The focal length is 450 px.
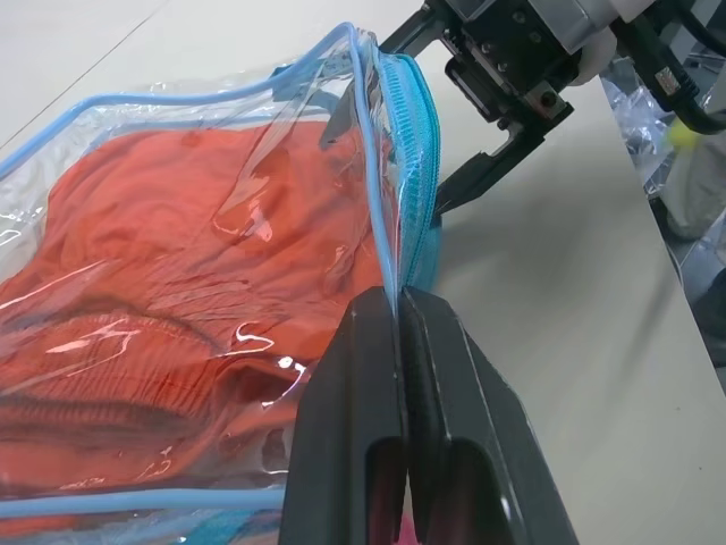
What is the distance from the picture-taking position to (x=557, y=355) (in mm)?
187

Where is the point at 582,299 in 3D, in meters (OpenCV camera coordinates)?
(0.101, 0.011, 0.205)

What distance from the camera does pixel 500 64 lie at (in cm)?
17.8

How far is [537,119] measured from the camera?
0.628 feet

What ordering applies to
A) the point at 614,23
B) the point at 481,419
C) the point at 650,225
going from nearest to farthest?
the point at 481,419, the point at 614,23, the point at 650,225

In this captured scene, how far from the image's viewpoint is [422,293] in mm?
87

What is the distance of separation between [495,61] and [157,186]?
0.517ft

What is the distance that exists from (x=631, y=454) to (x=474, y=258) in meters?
0.104

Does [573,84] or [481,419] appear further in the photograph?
[573,84]

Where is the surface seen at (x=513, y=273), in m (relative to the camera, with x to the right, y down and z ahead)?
(0.072, -0.001, 0.215)

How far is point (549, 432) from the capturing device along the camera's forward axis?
0.167 metres

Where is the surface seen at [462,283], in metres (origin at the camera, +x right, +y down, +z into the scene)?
(0.047, 0.004, 0.210)

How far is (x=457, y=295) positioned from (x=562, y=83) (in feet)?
0.324

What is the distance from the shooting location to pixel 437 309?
0.080 metres

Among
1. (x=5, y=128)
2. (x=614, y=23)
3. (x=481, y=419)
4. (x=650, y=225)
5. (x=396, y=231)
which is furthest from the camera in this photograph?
(x=5, y=128)

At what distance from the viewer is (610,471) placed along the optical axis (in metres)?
0.157

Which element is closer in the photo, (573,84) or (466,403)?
(466,403)

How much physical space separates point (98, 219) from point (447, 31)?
171mm

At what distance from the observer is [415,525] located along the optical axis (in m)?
0.069

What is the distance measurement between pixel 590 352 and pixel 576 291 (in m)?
0.033

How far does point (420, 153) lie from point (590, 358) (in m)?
0.125

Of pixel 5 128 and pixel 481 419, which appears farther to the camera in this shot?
pixel 5 128

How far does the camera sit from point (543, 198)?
0.810ft
